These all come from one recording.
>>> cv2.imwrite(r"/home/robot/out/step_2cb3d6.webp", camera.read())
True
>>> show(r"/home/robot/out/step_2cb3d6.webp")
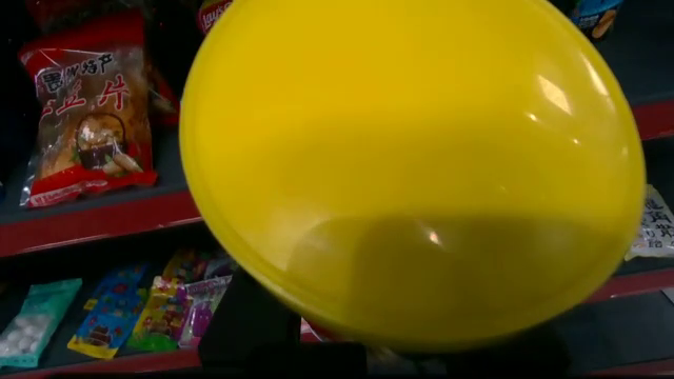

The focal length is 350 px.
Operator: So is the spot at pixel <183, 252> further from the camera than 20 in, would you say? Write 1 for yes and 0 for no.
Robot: 1
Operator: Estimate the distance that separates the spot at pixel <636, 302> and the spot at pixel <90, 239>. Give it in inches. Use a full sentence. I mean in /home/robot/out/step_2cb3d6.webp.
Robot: The direct distance between the spot at pixel <636, 302> and the spot at pixel <90, 239> works out to 53.9 in.
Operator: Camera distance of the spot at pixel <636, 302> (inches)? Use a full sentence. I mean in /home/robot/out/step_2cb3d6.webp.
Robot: The spot at pixel <636, 302> has a depth from the camera of 40.7 in.
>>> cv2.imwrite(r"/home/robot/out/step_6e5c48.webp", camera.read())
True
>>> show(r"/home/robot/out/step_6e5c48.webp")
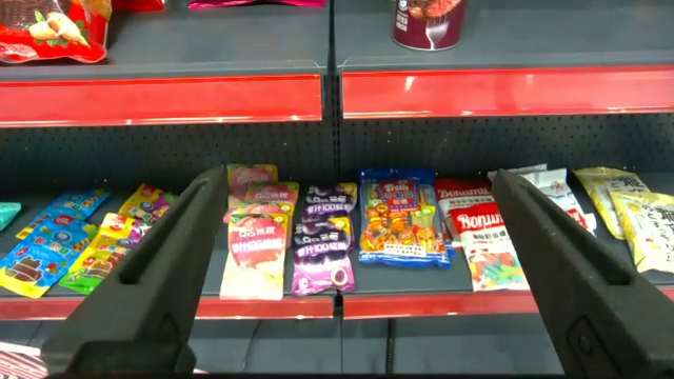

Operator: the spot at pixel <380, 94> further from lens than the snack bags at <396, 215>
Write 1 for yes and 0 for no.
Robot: 0
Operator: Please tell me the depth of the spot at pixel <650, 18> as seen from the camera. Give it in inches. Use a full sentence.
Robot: The estimated depth of the spot at pixel <650, 18> from the camera is 14.0 in.
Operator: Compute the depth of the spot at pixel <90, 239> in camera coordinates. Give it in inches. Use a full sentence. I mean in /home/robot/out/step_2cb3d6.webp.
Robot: The distance between the camera and the spot at pixel <90, 239> comes out to 17.1 in.
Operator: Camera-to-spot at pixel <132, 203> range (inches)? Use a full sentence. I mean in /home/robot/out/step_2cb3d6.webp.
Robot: The depth at the spot at pixel <132, 203> is 16.6 in.
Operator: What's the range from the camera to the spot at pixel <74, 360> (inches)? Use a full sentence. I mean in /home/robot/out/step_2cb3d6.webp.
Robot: The spot at pixel <74, 360> has a depth from the camera of 30.1 in.
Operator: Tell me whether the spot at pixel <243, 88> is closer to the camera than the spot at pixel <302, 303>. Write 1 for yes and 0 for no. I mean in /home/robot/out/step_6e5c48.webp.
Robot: 1
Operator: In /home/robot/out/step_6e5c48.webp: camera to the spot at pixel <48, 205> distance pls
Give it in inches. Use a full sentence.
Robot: The camera sees the spot at pixel <48, 205> at a depth of 29.6 in.
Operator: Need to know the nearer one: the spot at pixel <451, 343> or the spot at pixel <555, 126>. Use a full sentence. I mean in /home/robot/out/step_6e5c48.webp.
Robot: Of the spot at pixel <451, 343> and the spot at pixel <555, 126>, the one in front from the camera's view is the spot at pixel <555, 126>.
